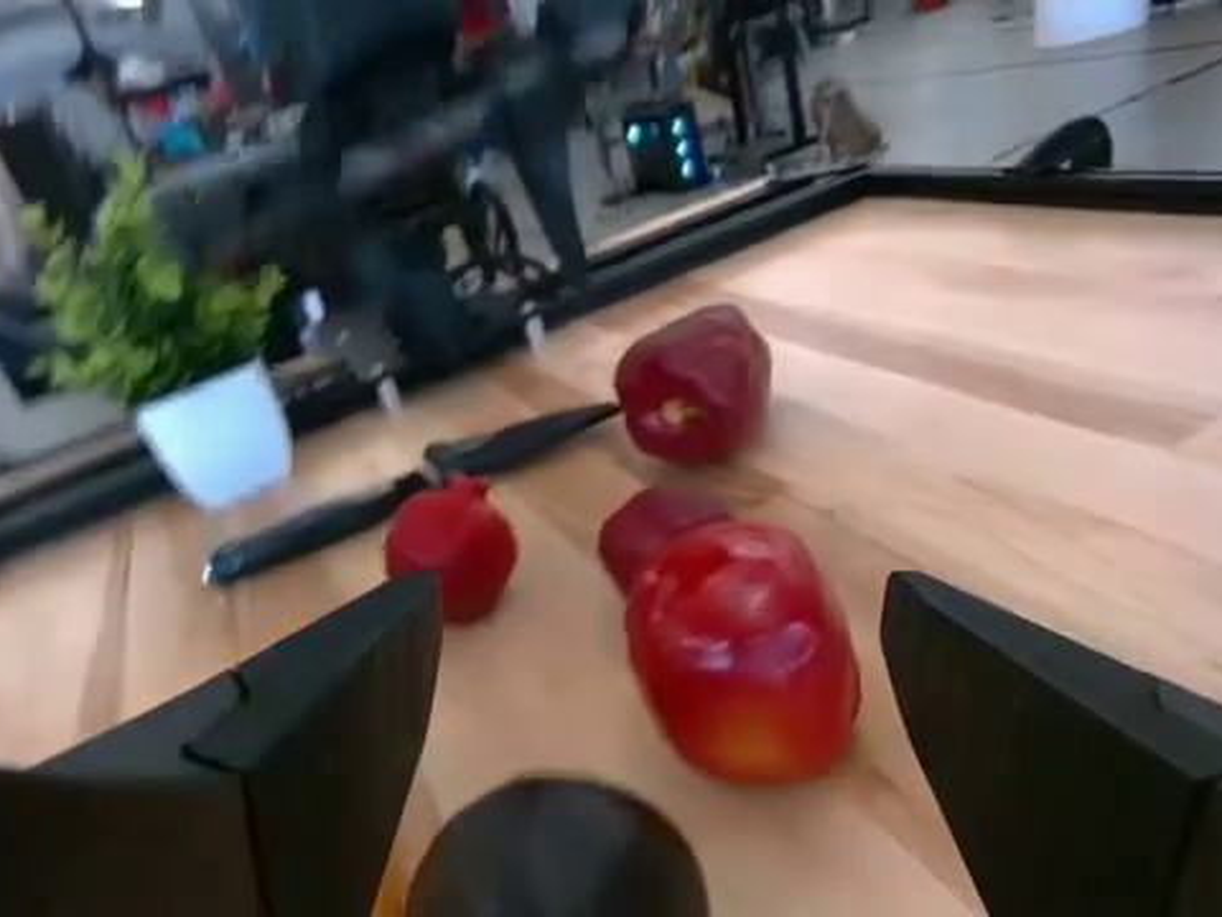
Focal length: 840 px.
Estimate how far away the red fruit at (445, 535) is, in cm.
29.1
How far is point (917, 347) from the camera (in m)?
0.403
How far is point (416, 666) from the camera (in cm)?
9.6
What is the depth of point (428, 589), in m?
0.101
